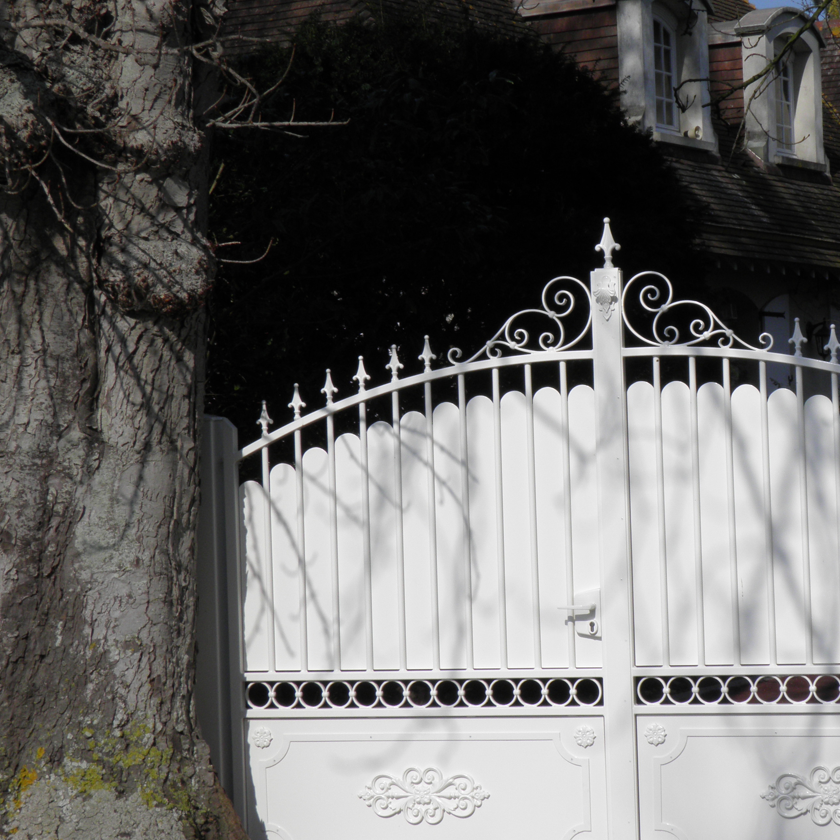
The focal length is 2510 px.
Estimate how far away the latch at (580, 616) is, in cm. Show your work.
Opposite edges: (590, 588), (589, 639)
Physical size ≈ 17.9 cm
Size in pixels = √((590 − 589)² + (639 − 588)²) = 51 px
Distance from the camera = focal length × physical size / size in pixels = 2510 × 17.9 / 51 = 881.0 cm
